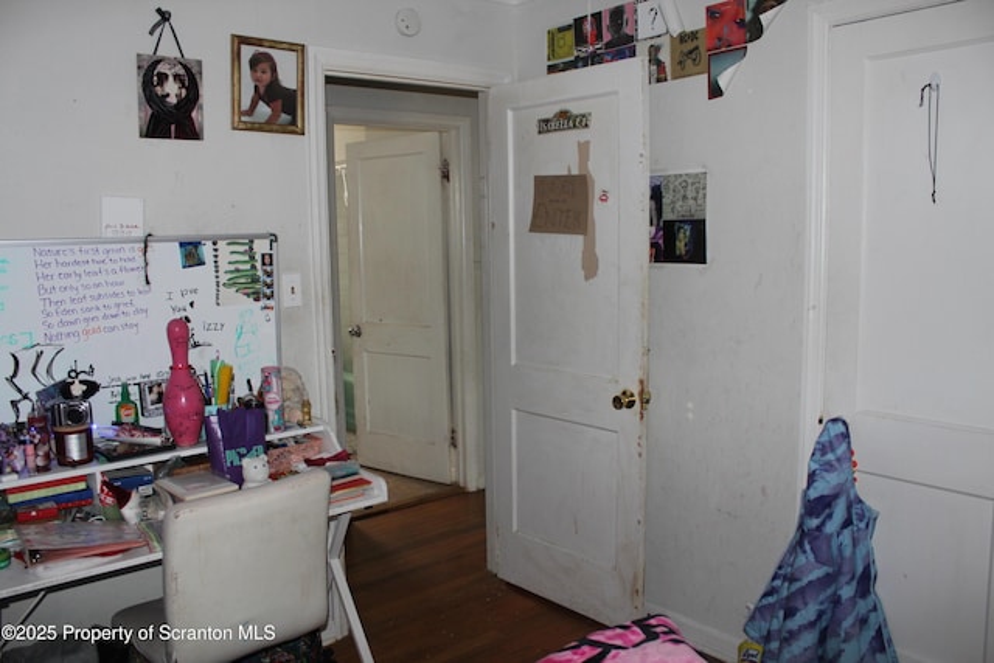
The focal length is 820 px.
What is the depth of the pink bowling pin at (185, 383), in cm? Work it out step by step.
Edges: (183, 318), (183, 447)
True size ≈ 38.6 cm
Size in pixels = 447 − 318 = 129 px
Distance = focal length × true size ÷ size in pixels = 820 × 38.6 ÷ 129 = 245.4 cm
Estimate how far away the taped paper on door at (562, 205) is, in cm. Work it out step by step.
Edges: (559, 174), (559, 234)
True size ≈ 22.4 cm
Size in pixels = 234 − 174 = 60 px
Distance = focal length × true size ÷ size in pixels = 820 × 22.4 ÷ 60 = 306.1 cm
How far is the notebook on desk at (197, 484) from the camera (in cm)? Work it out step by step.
Edges: (155, 482), (239, 488)
True size ≈ 23.9 cm
Size in pixels = √((239 − 155)² + (488 − 482)²) = 84 px
Distance = focal length × true size ÷ size in pixels = 820 × 23.9 ÷ 84 = 233.3 cm
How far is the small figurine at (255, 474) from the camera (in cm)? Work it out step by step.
Edges: (256, 455), (256, 487)
True size ≈ 9.1 cm
Size in pixels = 487 − 455 = 32 px
Distance = focal length × true size ÷ size in pixels = 820 × 9.1 ÷ 32 = 233.2 cm
